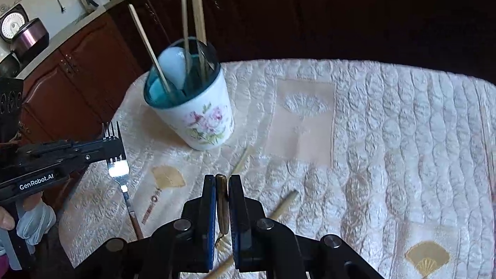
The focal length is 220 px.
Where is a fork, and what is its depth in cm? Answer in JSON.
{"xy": [118, 167], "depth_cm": 20.6}
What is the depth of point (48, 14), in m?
1.154
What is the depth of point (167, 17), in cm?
104.2
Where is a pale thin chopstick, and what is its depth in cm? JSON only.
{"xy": [289, 199], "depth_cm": 24.3}
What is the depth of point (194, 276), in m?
0.214
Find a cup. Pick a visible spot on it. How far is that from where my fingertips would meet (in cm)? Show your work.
Where the fingertips would meet: pixel (219, 187), depth ≈ 12.9 cm
Cup: pixel (198, 111), depth ≈ 27.9 cm
Ahead = object depth - fingertip depth = 27.9 - 12.9 = 15.0 cm
Right of the fingertips ≈ -2.6 cm
Down from the fingertips ≈ -5.7 cm
Distance = sqrt(ahead^2 + right^2 + down^2) = sqrt(15.0^2 + (-2.6)^2 + (-5.7)^2) = 16.3 cm
